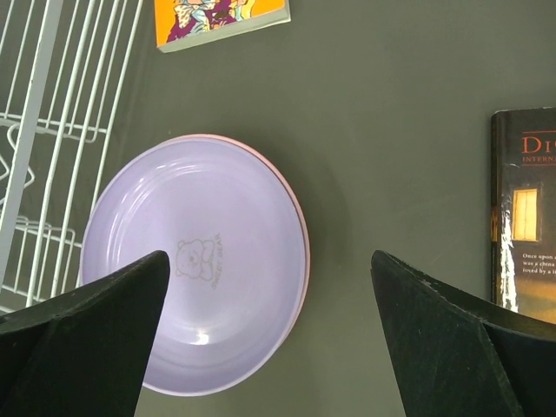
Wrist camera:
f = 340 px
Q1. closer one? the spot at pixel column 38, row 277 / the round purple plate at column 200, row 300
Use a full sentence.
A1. Depth-wise, of the spot at pixel column 38, row 277 and the round purple plate at column 200, row 300, the nearer is the round purple plate at column 200, row 300.

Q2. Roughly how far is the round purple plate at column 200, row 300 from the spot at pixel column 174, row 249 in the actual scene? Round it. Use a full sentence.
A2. The actual distance between the round purple plate at column 200, row 300 and the spot at pixel column 174, row 249 is close to 2 inches.

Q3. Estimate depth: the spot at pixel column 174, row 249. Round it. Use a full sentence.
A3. The z-distance from the camera to the spot at pixel column 174, row 249 is 12 inches.

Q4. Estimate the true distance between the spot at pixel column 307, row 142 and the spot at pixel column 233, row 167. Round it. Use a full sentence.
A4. The distance separating the spot at pixel column 307, row 142 and the spot at pixel column 233, row 167 is roughly 3 inches.

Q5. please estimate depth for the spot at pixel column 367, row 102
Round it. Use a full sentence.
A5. From the lens, the spot at pixel column 367, row 102 is about 11 inches away.

